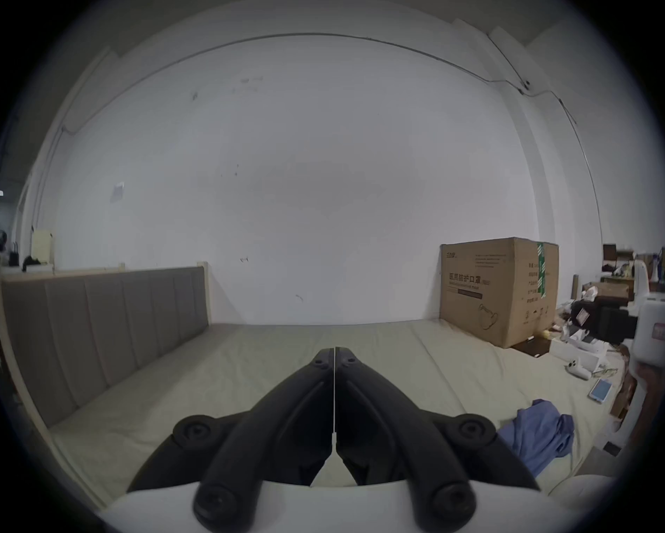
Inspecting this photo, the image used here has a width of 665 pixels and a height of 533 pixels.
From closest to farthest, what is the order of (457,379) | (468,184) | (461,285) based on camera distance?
(457,379) < (461,285) < (468,184)

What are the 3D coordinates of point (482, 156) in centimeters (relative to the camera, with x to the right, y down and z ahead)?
(129.4, -94.5, 122.5)

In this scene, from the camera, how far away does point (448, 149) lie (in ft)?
3.958

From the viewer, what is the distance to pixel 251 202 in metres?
1.119

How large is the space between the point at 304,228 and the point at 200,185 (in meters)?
0.797

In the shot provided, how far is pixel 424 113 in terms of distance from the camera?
1.186m

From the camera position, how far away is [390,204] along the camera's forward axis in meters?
1.190

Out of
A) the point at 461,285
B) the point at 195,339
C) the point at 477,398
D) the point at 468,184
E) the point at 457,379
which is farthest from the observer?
the point at 468,184

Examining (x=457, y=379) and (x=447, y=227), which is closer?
(x=457, y=379)

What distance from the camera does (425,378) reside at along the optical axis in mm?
537

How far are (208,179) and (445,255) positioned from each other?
1663mm

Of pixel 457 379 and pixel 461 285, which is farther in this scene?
pixel 461 285

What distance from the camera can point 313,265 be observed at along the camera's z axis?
1.163 meters

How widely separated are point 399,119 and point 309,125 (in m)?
0.678

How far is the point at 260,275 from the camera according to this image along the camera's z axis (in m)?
1.138

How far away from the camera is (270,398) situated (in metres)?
0.064

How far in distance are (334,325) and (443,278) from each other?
0.783 meters

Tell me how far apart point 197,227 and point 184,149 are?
678mm

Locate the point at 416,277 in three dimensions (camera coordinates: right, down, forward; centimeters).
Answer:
(54.4, 7.1, 121.9)

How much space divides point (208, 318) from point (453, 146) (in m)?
2.162

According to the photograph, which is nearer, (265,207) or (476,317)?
(476,317)

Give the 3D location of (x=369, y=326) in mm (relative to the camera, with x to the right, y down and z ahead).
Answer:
(213, 347, 1098)

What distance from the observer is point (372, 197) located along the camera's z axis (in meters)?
1.179
